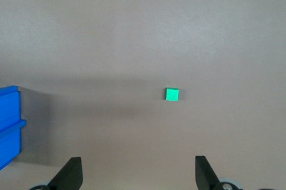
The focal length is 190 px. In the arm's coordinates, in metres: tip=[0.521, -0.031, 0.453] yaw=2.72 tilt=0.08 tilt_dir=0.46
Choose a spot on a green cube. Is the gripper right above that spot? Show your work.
Green cube: pixel (172, 94)
Spot straight below the gripper: (154, 83)
Offset right in the picture ≈ 0.055 m
Offset up in the picture ≈ -0.030 m
Picture right, in the arm's axes = (cos(yaw), sin(yaw)) = (cos(2.72), sin(2.72)) = (-0.912, 0.409)
Picture up, in the arm's axes = (-sin(yaw), cos(yaw)) = (-0.409, -0.912)
Move = offset right × picture right + offset up × picture up = 0.055 × (-0.912, 0.409) + (-0.030) × (-0.409, -0.912) = (-0.038, 0.050) m
New position = tip + move = (0.521, -0.031) + (-0.038, 0.050) = (0.483, 0.019) m
Distance to move = √((-0.038)² + 0.050²) = 0.063 m
Lined up (within 0.02 m)? 0.063 ≥ 0.02, so no
